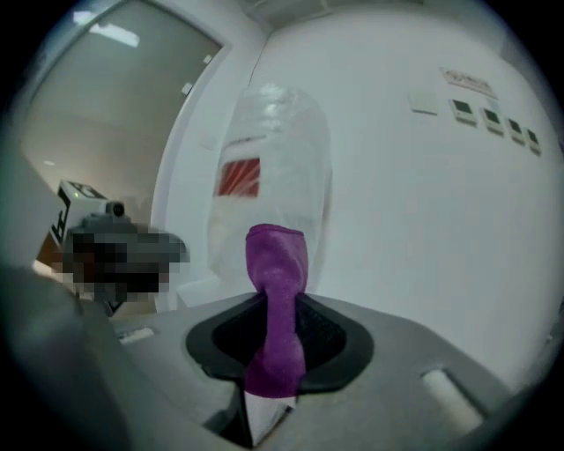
which farther the point at (265, 279) vs the point at (226, 181) = the point at (226, 181)
Distance (the point at (260, 300), the point at (270, 238)) = 2.0 inches
viewer distance to the point at (162, 178) = 20.6 inches
measured depth of the point at (260, 300) = 3.6 inches
the point at (234, 198) distance from viewpoint = 7.6 inches
lens-to-point at (272, 107) distance = 6.9 inches
